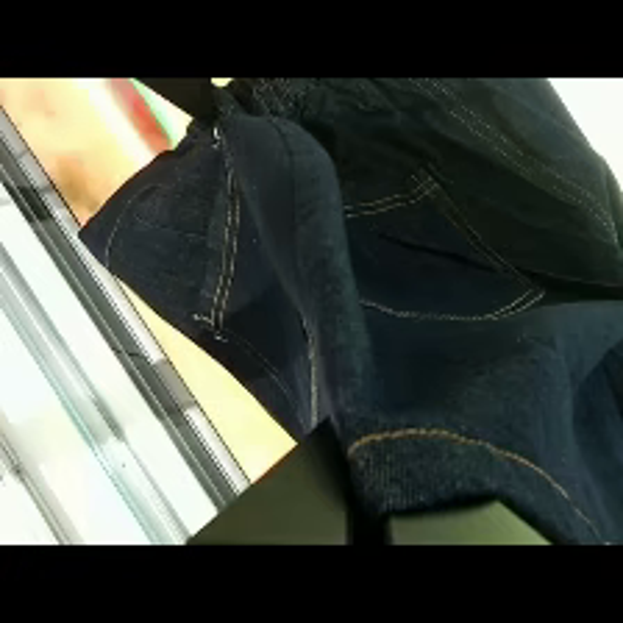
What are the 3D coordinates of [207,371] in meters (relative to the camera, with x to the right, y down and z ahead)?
(-0.044, 0.017, 0.435)

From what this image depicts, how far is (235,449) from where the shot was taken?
1.425ft

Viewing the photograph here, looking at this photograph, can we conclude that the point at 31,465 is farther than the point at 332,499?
Yes

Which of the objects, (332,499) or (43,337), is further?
(43,337)

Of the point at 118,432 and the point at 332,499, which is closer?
the point at 332,499

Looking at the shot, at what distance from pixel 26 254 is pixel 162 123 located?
132 millimetres

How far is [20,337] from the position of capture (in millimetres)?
447

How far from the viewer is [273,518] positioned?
0.103m

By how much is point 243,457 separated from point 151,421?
68 millimetres

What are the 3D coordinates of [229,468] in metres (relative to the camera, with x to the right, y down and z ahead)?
(-0.028, 0.084, 0.436)

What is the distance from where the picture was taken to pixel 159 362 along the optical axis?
43.9 cm

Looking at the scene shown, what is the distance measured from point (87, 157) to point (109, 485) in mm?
229

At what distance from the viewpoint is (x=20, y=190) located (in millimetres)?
448

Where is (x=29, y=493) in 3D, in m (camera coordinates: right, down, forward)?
(-0.169, 0.103, 0.446)

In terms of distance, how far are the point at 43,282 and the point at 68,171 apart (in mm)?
80

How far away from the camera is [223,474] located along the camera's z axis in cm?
43.6

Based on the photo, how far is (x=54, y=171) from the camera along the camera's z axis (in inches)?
17.57

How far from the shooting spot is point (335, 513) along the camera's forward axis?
0.109 metres

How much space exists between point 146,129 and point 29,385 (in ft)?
0.641

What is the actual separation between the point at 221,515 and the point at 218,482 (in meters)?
0.339

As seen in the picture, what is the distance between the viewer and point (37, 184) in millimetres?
447
